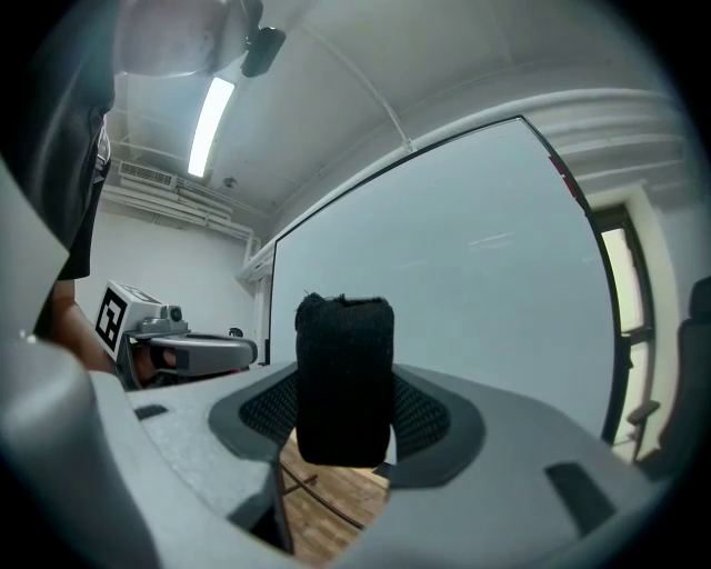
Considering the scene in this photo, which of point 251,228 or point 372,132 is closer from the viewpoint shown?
point 372,132

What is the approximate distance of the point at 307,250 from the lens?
2.440ft

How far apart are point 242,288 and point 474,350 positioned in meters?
3.491

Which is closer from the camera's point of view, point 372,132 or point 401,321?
point 401,321

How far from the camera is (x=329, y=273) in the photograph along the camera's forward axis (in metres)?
0.618

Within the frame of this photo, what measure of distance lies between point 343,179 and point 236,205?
6.966 feet

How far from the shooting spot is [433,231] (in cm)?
40.0

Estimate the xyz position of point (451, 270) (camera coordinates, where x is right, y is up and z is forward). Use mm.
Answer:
(228, 29, 360)

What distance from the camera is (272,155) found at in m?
1.815

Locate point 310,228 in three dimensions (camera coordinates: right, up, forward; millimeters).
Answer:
(-207, 260, 762)

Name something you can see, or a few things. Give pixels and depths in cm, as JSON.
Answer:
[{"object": "whiteboard", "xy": [446, 277], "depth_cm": 36.6}, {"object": "eraser", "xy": [346, 377], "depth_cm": 9.4}]

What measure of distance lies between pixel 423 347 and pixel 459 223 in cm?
31.2

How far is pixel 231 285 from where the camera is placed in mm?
2710

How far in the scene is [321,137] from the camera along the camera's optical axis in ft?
5.435

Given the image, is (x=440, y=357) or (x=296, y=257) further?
(x=296, y=257)

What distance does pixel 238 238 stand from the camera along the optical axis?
8.987 ft

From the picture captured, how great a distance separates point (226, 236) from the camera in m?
2.675

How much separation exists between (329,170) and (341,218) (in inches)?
74.36
